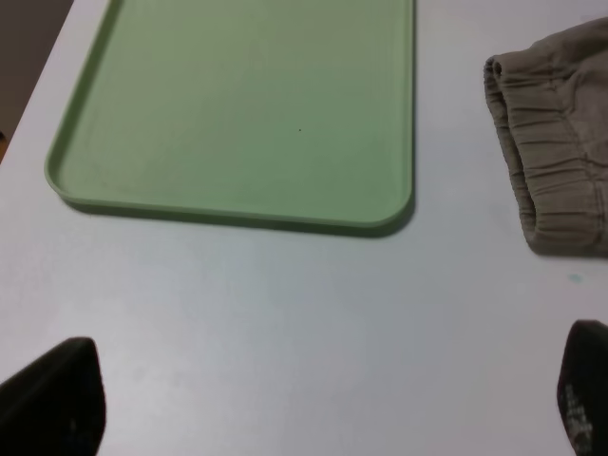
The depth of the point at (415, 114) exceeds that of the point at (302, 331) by 3.5 inches.
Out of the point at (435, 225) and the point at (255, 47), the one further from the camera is the point at (255, 47).
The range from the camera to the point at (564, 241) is 15.0 inches.
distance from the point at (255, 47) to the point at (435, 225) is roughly 8.5 inches
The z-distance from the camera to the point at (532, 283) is 14.6 inches.
